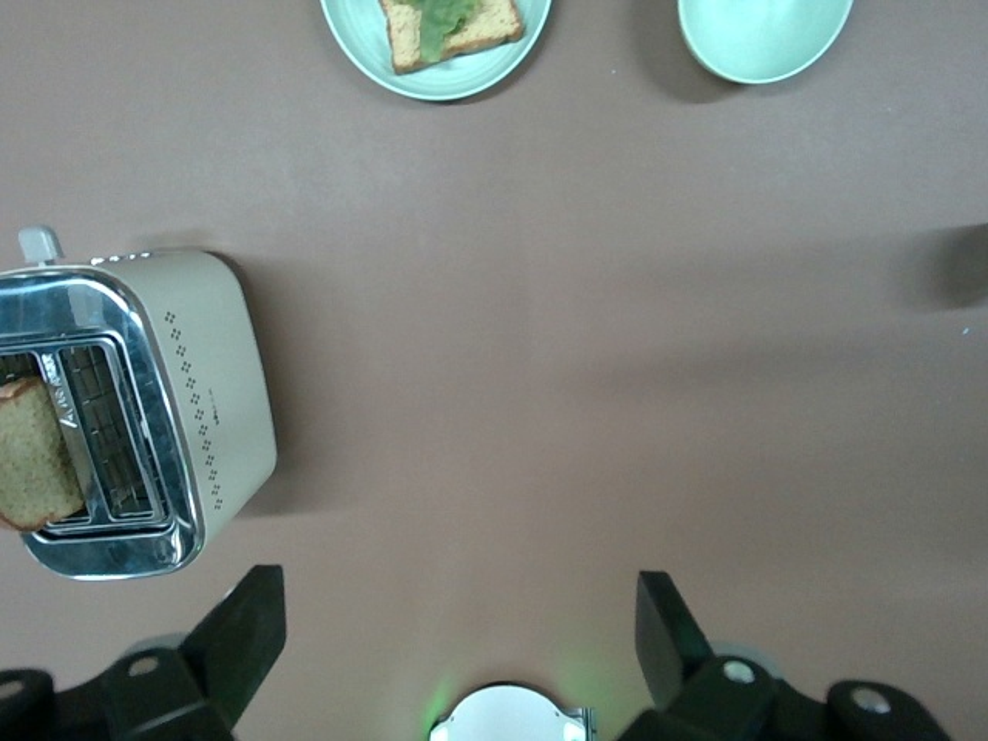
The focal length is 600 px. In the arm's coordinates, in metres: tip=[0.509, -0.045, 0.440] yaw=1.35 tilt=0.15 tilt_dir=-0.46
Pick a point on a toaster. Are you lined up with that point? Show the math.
Toaster: at (216, 400)
Spot straight below the gripper: (504, 334)
Gap right in the image ≈ -0.240 m
Gap up in the image ≈ -0.034 m
Image right, in the arm's axes = (cos(yaw), sin(yaw)) = (cos(1.35), sin(1.35)) = (0.219, 0.976)
Image up, in the arm's axes = (-sin(yaw), cos(yaw)) = (-0.976, 0.219)
Move = gap right * image right + gap up * image up = -0.240 * (0.219, 0.976) + (-0.034) * (-0.976, 0.219) = (-0.019, -0.242) m
Target = tip + move = (0.509, -0.045) + (-0.019, -0.242) = (0.490, -0.287) m
Length of the move = sqrt((-0.019)^2 + (-0.242)^2) = 0.243 m
Lined up (within 0.02 m)? 0.243 >= 0.02, so no
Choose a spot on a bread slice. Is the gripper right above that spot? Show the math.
Bread slice: at (33, 457)
Spot straight below the gripper: (504, 334)
Gap right in the image ≈ -0.342 m
Gap up in the image ≈ -0.055 m
Image right, in the arm's axes = (cos(yaw), sin(yaw)) = (cos(1.35), sin(1.35)) = (0.219, 0.976)
Image up, in the arm's axes = (-sin(yaw), cos(yaw)) = (-0.976, 0.219)
Move = gap right * image right + gap up * image up = -0.342 * (0.219, 0.976) + (-0.055) * (-0.976, 0.219) = (-0.021, -0.346) m
Target = tip + move = (0.509, -0.045) + (-0.021, -0.346) = (0.488, -0.391) m
Length of the move = sqrt((-0.021)^2 + (-0.346)^2) = 0.347 m
Lined up (within 0.02 m)? 0.347 >= 0.02, so no
